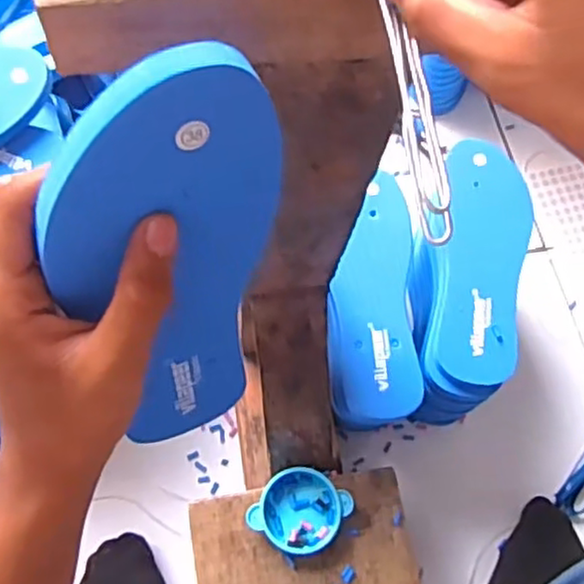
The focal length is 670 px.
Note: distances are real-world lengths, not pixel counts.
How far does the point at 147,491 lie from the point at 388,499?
255 mm

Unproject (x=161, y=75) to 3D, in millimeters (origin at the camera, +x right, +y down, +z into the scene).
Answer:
(-40, -66, 204)

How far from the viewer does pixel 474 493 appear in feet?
2.354

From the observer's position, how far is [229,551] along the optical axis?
23.56 inches

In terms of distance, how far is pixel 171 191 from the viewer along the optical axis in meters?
0.239

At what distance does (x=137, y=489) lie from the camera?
70.7cm

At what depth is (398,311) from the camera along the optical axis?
0.620 metres

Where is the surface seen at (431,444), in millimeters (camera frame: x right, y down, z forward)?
(151, 165, 730)

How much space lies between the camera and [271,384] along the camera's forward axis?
564mm

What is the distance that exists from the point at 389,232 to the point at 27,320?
449 millimetres

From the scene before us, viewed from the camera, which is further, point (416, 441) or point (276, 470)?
point (416, 441)

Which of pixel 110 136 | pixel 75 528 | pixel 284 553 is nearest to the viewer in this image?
pixel 110 136

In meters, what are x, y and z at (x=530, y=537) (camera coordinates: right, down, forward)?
(0.227, 0.234, 0.646)

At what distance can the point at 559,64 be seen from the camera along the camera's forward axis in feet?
0.541

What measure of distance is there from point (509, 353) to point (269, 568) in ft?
0.936

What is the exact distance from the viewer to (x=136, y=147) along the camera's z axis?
0.216 m

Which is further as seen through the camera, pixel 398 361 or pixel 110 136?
pixel 398 361

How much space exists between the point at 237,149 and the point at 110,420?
0.380ft

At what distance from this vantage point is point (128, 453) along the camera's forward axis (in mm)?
715

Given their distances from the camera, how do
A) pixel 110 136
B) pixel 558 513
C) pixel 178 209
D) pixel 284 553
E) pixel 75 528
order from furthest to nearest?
pixel 558 513
pixel 284 553
pixel 75 528
pixel 178 209
pixel 110 136

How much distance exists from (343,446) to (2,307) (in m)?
0.540

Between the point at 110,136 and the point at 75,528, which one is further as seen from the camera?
the point at 75,528

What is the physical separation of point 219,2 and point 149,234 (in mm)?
84
